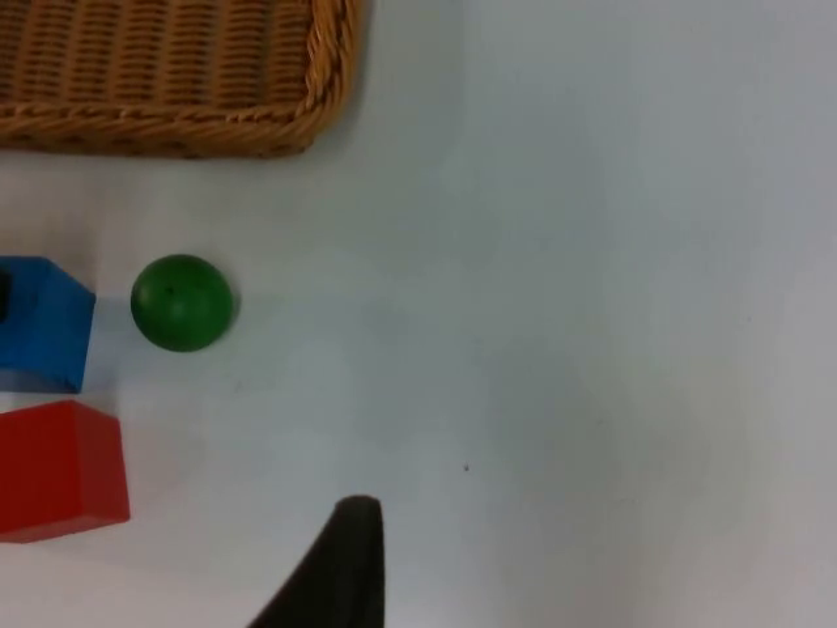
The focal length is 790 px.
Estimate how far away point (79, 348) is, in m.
0.38
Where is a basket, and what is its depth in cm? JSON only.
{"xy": [106, 77], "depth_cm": 41.6}
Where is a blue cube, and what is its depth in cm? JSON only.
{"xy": [45, 306], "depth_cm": 34.4}
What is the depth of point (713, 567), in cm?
34.6
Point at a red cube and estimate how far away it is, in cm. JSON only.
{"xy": [62, 465], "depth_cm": 31.9}
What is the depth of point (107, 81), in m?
0.41
